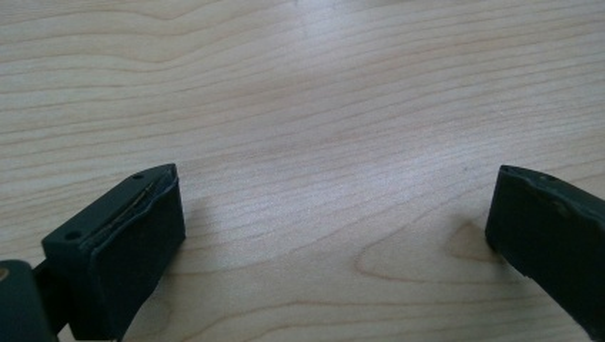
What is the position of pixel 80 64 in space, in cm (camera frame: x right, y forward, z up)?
(-8.9, 12.4, 4.3)

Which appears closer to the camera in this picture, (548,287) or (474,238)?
(548,287)

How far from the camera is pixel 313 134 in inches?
4.41

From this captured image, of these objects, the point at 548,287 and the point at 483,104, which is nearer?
the point at 548,287

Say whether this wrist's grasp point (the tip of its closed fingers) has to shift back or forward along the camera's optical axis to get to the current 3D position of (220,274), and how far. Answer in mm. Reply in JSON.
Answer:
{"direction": "back", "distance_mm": 18}

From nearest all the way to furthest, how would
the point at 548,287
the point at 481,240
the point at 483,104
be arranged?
the point at 548,287 < the point at 481,240 < the point at 483,104

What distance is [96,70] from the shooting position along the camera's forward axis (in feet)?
0.401

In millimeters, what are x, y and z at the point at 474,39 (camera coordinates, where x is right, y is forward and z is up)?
(73, 130, 56)

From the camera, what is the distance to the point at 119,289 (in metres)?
0.061

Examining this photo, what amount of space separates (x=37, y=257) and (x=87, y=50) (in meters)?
0.083

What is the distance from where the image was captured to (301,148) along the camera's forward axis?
0.110m

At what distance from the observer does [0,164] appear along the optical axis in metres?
0.107

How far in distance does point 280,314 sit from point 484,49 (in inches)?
5.10

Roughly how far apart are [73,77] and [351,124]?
4.35 inches

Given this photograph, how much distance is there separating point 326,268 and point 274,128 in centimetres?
5.2

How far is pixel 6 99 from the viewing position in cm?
11.8

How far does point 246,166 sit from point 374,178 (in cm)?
4.4

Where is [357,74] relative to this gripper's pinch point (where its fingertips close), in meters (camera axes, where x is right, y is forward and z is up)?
(0.012, 0.011, 0.040)

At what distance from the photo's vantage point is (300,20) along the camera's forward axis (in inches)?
5.23

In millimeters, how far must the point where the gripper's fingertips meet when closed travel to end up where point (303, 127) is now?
20

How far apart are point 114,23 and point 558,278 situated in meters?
0.174

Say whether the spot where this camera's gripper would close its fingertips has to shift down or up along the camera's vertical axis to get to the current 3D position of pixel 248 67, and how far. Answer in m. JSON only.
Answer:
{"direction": "up", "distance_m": 0.043}

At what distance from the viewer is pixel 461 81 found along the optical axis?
122mm

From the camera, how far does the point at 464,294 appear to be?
0.091 metres

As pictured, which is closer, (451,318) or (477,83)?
(451,318)

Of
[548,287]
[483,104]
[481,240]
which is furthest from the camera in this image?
[483,104]

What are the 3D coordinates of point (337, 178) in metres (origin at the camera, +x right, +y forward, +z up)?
(0.012, 0.106, -0.003)
